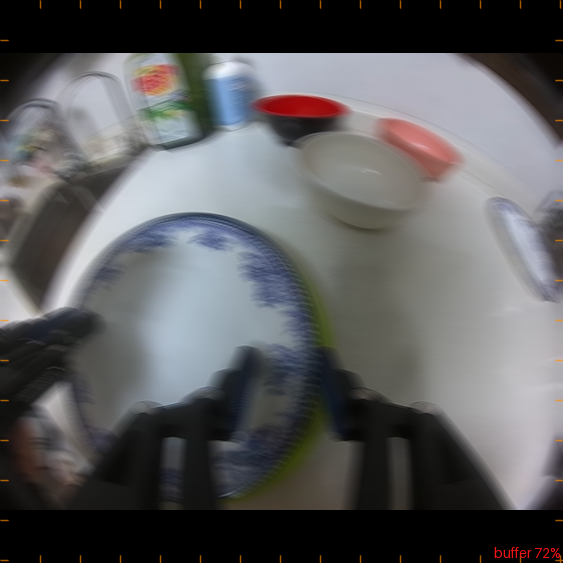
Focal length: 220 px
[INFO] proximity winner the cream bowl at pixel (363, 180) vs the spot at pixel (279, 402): The spot at pixel (279, 402).
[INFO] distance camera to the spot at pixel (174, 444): 10 centimetres.
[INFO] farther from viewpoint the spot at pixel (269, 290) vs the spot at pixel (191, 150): The spot at pixel (191, 150).
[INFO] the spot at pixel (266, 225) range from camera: 19 centimetres.
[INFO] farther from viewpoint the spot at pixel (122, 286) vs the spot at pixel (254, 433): The spot at pixel (122, 286).
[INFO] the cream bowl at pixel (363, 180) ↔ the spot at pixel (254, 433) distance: 25 centimetres.
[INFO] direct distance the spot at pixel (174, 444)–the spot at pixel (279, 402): 8 centimetres.
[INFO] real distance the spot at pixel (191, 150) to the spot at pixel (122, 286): 25 centimetres.
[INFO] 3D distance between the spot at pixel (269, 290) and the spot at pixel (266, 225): 8 centimetres.
